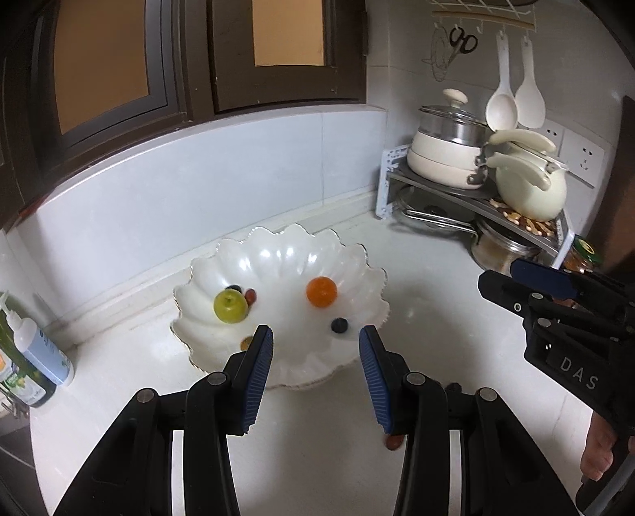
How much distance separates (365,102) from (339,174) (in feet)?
0.701

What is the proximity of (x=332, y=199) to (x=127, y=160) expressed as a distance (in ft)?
1.327

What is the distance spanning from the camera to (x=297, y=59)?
0.386 metres

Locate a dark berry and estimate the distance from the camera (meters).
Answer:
(339, 325), 0.321 meters

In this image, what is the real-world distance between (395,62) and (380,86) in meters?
0.072

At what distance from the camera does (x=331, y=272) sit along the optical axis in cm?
39.3

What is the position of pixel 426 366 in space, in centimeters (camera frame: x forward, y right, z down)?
(28.5, 14.4, 14.1)

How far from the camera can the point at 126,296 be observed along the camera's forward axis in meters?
0.331

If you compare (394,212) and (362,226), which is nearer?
(362,226)

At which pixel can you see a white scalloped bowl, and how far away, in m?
(286, 256), 0.419 m

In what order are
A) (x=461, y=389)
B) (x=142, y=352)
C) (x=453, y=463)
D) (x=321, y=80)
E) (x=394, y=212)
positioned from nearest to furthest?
(x=453, y=463) < (x=461, y=389) < (x=142, y=352) < (x=321, y=80) < (x=394, y=212)

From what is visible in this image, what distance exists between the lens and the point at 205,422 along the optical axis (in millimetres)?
54

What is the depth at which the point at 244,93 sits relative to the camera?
0.360m

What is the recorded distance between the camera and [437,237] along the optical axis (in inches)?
20.58

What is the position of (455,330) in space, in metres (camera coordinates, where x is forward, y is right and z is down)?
(0.326, 0.208, 0.108)

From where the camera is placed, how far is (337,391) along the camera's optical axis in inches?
10.48

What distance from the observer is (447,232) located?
538mm

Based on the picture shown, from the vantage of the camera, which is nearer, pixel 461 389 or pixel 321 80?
pixel 461 389

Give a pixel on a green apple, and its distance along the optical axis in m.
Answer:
(230, 306), 0.315 m

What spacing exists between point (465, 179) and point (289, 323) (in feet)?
1.290
